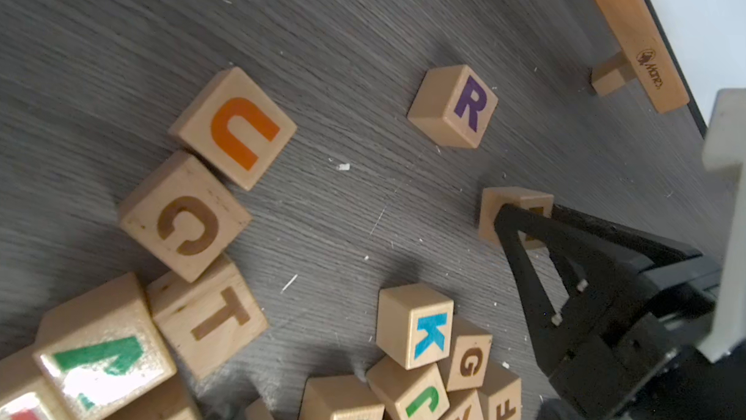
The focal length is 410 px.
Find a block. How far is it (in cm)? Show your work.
Pixel: (232, 126)
Edge pixels: (208, 161), (266, 94)
Size in pixels = sqrt((266 - 208)**2 + (161 - 94)**2) = 89 px
Actual size ~ 2.9 cm
Depth = focal length * actual size / size in pixels = 410 * 2.9 / 89 = 13.4 cm
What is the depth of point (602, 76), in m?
0.31
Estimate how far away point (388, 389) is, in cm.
20.7
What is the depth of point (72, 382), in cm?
12.2
